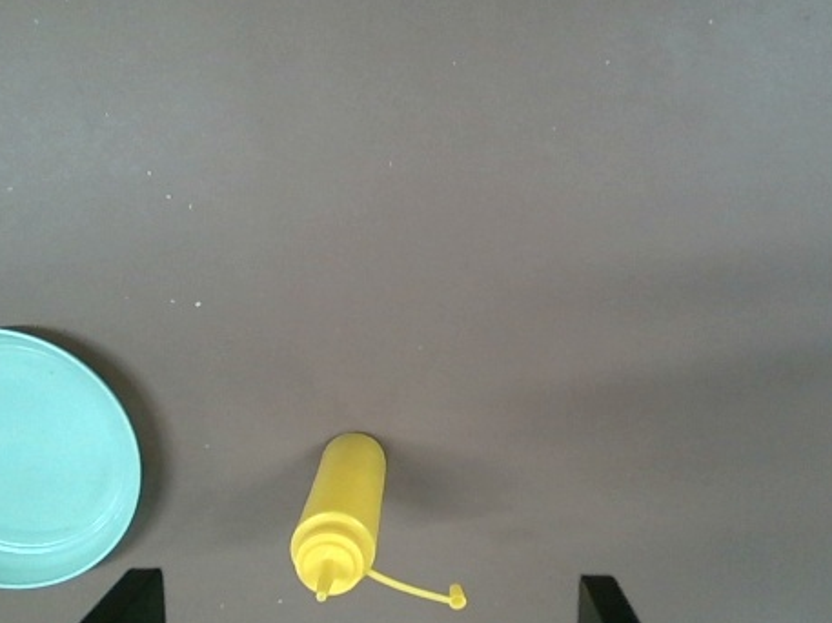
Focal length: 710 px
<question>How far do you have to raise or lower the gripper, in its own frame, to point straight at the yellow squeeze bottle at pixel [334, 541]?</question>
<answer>Down: 8.0 centimeters</answer>
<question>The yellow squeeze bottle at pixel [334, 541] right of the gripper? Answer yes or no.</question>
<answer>No</answer>
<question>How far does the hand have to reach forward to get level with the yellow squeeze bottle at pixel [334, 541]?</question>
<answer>21.1 centimeters</answer>
